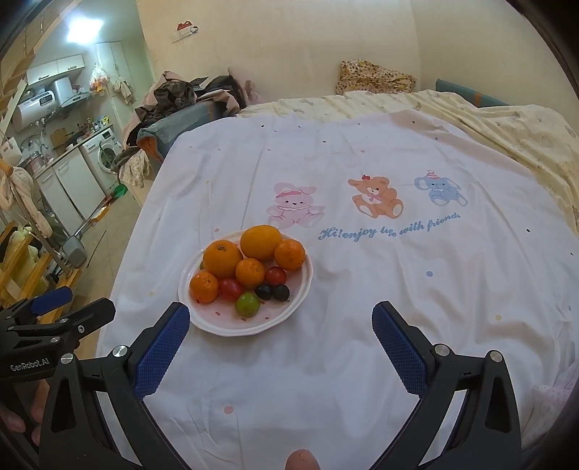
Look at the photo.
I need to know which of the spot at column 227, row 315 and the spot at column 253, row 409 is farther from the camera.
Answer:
the spot at column 227, row 315
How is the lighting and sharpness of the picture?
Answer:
Brightly lit and mostly sharp
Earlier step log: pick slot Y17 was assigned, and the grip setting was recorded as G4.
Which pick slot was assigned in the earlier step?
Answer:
The assigned pick slot was Y17.
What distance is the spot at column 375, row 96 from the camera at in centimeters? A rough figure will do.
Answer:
approximately 94 centimetres
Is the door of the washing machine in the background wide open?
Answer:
No, the washing machine's door looks closed.
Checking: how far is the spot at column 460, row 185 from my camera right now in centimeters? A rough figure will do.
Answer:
approximately 37 centimetres
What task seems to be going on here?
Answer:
The gripper seems to be set up to handle the fruit on the plate.
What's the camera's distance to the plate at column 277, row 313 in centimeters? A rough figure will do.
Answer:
approximately 28 centimetres
